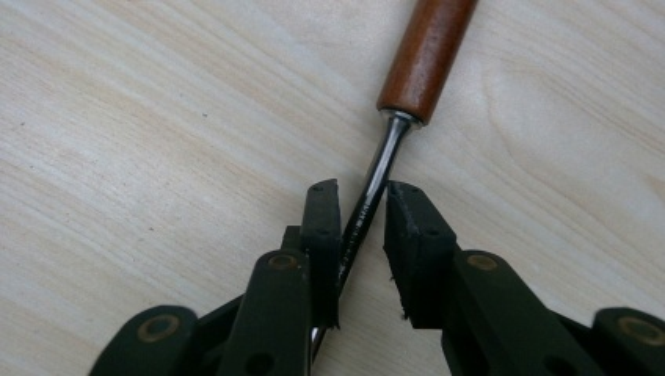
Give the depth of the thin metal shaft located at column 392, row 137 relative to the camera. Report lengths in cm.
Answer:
9.2 centimetres
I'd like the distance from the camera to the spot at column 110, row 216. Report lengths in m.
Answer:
0.118 metres
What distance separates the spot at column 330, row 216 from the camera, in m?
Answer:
0.079 metres
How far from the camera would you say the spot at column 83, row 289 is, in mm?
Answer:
119 millimetres
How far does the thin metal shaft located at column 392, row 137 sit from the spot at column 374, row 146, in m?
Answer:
0.029 metres
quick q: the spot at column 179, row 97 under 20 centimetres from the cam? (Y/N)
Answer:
Y
